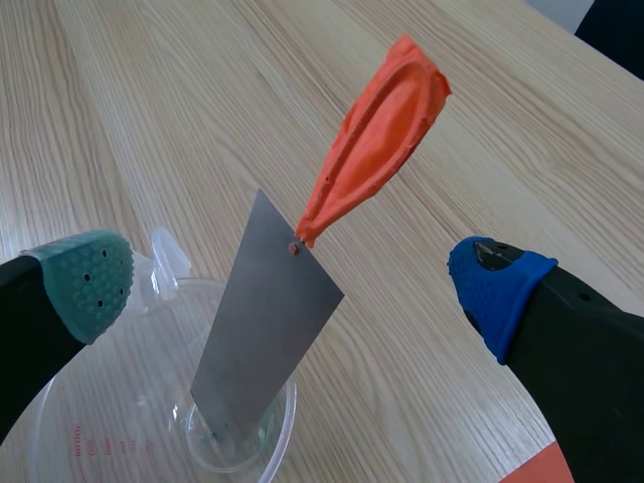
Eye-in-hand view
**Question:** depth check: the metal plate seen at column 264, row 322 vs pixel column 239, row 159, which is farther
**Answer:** pixel column 239, row 159

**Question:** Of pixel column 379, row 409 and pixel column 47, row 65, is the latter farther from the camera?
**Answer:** yes

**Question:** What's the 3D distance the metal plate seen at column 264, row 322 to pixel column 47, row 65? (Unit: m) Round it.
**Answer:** 0.39 m

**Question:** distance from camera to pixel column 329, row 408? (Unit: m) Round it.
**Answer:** 0.22 m

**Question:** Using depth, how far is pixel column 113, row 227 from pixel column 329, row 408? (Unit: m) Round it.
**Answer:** 0.20 m

